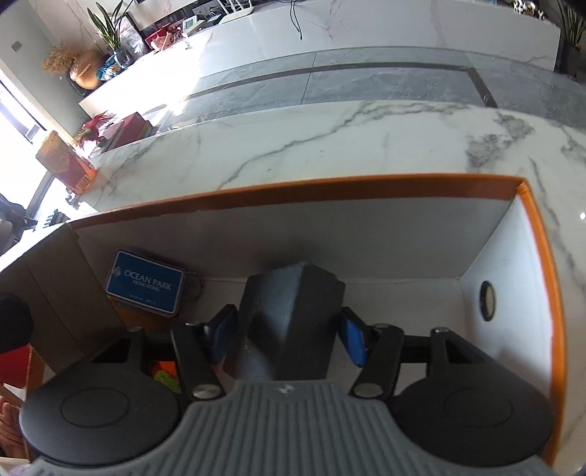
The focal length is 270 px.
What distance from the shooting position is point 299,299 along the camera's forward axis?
116 mm

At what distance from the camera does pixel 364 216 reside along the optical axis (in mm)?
118

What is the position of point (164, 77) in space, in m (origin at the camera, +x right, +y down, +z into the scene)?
(-0.833, -1.127, 1.444)

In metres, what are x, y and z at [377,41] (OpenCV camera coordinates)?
(0.452, -1.047, 1.057)

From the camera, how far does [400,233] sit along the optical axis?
12.6 centimetres

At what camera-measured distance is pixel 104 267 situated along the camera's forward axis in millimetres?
207

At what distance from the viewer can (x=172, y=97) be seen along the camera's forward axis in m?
1.484

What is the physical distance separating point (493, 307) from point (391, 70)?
1.208m

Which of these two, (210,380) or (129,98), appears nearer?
(210,380)

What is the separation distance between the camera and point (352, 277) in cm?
19.1

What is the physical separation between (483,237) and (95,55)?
2.600 m

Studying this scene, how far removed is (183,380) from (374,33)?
5.026 feet

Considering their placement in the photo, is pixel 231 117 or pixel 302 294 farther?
pixel 231 117

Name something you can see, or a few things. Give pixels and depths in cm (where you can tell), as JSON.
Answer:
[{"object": "cardboard box", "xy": [62, 278]}, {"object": "blue Ocean Park key tag", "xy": [147, 281], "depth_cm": 19.4}, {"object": "dark grey angular block", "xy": [289, 314], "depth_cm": 11.4}]

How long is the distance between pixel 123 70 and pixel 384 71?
5.770 feet

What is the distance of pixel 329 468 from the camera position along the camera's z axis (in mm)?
36

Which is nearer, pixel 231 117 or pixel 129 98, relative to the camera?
pixel 231 117

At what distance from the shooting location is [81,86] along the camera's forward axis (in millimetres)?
1472
